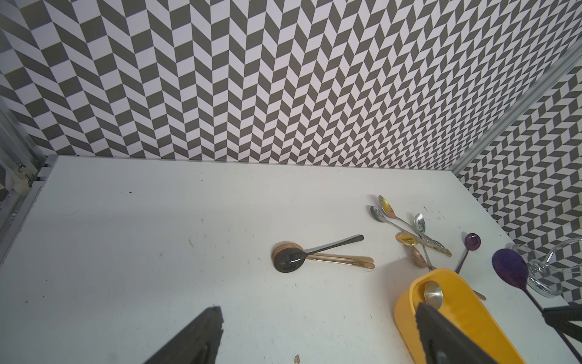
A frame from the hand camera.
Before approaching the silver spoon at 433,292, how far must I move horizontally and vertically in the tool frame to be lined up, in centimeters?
right 24.9 cm and down 25.4 cm
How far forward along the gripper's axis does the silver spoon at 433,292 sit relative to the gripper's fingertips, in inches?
roughly 8.3 in
